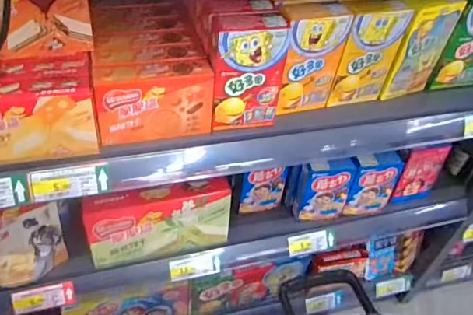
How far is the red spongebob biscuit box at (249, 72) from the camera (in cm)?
56.1
